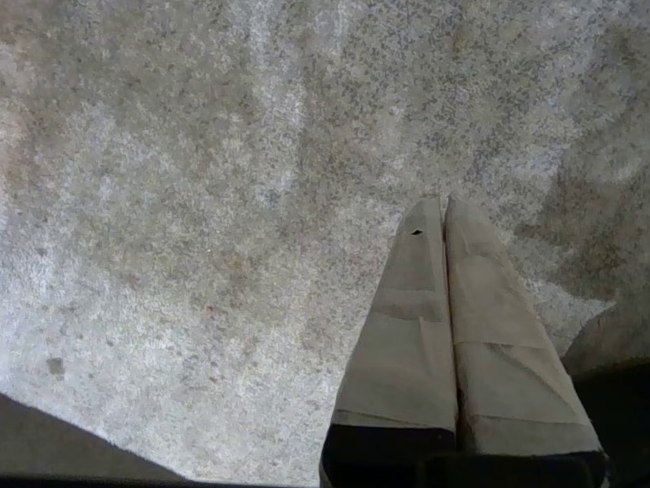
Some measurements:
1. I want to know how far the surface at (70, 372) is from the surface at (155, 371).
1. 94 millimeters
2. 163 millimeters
1
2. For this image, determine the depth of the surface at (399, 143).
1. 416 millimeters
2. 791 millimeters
1
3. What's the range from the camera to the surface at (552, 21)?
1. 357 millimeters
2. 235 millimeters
1
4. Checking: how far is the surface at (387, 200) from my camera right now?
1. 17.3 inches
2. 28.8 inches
1
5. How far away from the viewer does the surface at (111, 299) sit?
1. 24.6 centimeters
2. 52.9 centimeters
2
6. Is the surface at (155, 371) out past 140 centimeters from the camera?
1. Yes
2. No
2
